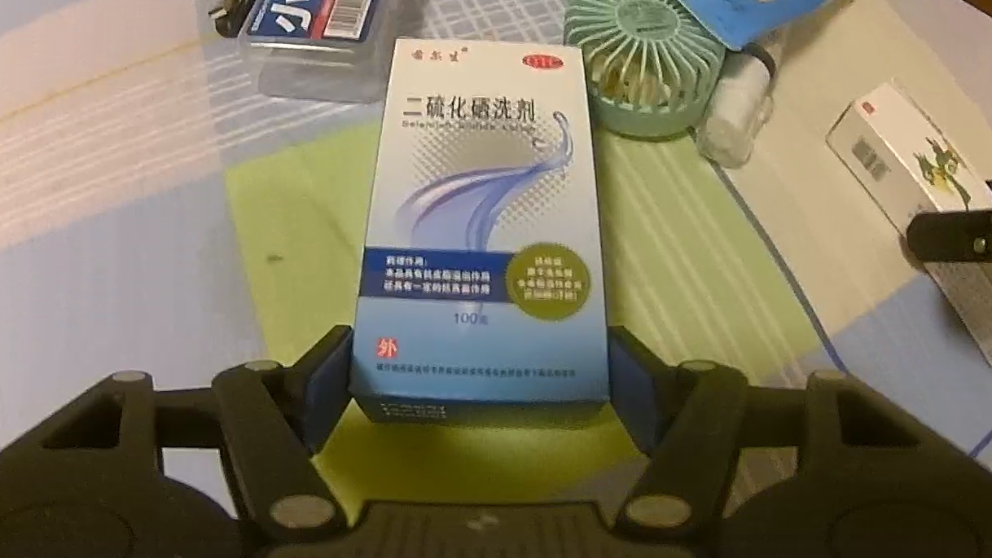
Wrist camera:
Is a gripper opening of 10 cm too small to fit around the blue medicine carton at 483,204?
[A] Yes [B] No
B
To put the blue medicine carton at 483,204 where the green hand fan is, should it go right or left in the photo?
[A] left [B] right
B
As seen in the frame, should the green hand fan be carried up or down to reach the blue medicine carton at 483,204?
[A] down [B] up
A
